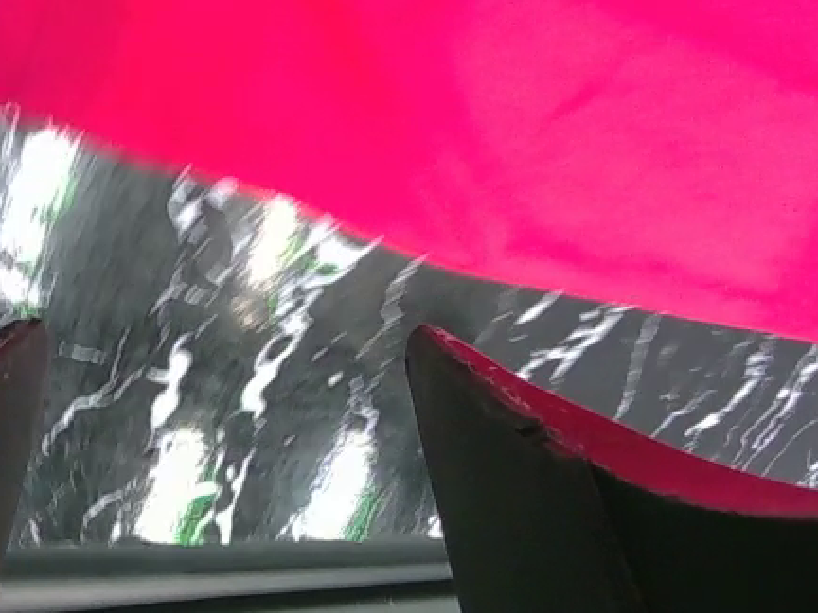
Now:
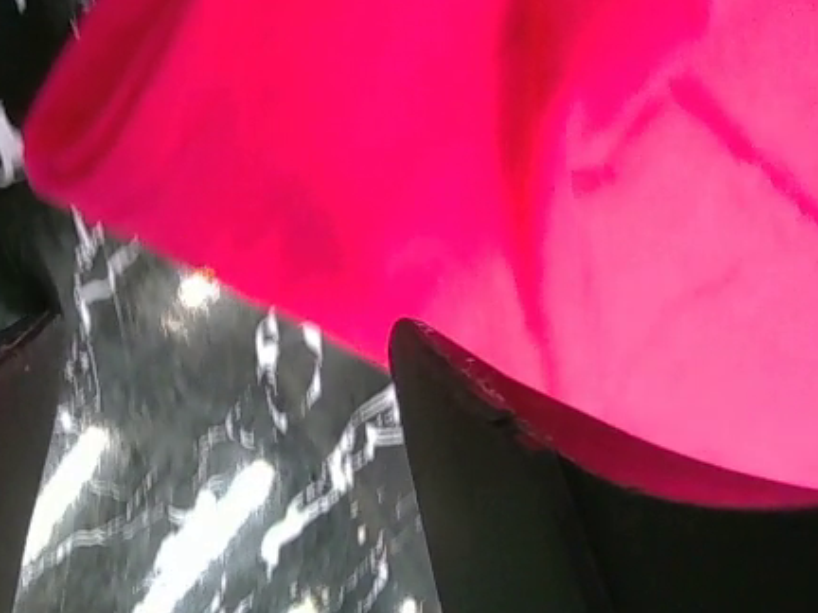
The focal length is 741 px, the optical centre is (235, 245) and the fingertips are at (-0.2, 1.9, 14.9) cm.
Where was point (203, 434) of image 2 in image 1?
[156, 295]
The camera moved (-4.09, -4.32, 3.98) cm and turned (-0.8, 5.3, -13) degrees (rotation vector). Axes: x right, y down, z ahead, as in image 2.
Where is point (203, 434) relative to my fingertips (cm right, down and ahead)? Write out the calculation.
Same point in image 1: (156, 295)
Lens distortion: small
Corrected for the turn = (156, 295) rotated by (0.8, -5.3, 13) degrees = (78, 258)
Disparity in y = 258 - 434 = -176 px
Pixels from centre = 258 - 245 = 13 px
Depth = (focal length * move down - pixels from centre * move ahead) / disparity = (741 * (-4.32) - 13 * 3.98) / (-176) = (-3201.12 - 51.74) / (-176) = -3252.86 / (-176) = 18.5 cm
Right of the camera = (x - centre x) * depth / focal length = (203 - 235) * 18.5 / 741 = -0.8 cm
Down from the camera = (y - centre y) * depth / focal length = (434 - 245) * 18.5 / 741 = 4.7 cm
From the fingertips = (right, down, depth) - fingertips = (-0.8, 4.7, 18.5) - (-0.2, 1.9, 14.9) = (-0.6, 2.8, 3.6) cm
If I closed now, would that point be between the fingertips? no
